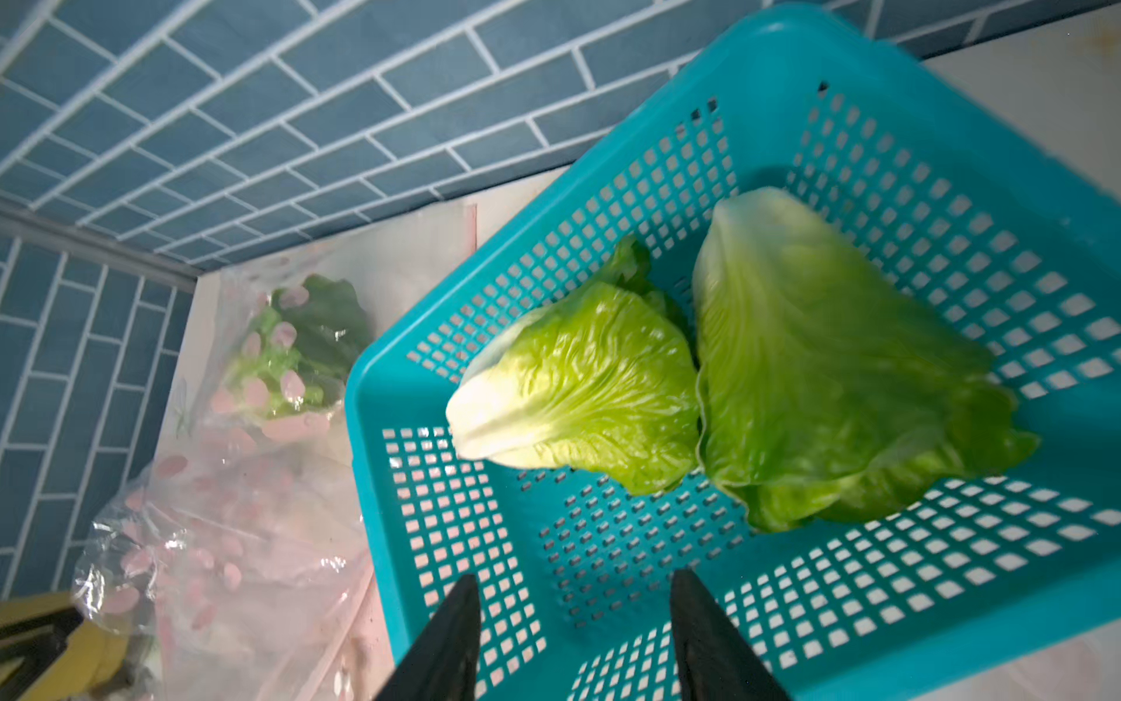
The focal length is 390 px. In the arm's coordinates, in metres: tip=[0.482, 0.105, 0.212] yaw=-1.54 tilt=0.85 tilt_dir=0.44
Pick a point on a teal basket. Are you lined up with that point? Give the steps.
Teal basket: at (375, 515)
Spot straight below the gripper: (687, 528)
Gap right in the image ~ -0.175 m
Gap up in the image ~ 0.006 m
Image right, in the arm's axes = (cos(yaw), sin(yaw)) = (cos(-1.54), sin(-1.54)) = (0.031, -1.000)
Image up, in the arm's axes = (-sin(yaw), cos(yaw)) = (1.000, 0.031)
Move = gap right * image right + gap up * image up = -0.175 * (0.031, -1.000) + 0.006 * (1.000, 0.031) = (0.001, 0.175) m
Target = tip + move = (0.482, 0.105) + (0.001, 0.175) = (0.483, 0.280) m
Distance to move = sqrt(0.001**2 + 0.175**2) = 0.175 m
Lined up (within 0.02 m)? 0.175 >= 0.02, so no
